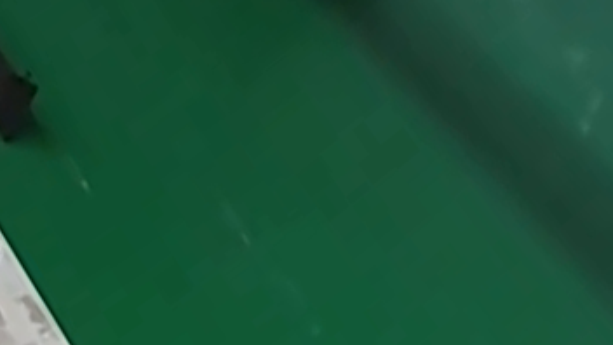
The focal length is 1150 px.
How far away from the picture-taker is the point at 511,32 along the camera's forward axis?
70.6 cm

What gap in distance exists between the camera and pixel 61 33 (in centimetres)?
85.3

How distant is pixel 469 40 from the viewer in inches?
28.11

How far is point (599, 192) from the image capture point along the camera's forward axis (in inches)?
26.17

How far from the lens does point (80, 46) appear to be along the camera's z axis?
0.867 meters

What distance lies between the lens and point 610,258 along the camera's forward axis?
66.4 centimetres

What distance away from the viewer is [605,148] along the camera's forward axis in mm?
669

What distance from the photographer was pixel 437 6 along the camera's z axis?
72.9 centimetres
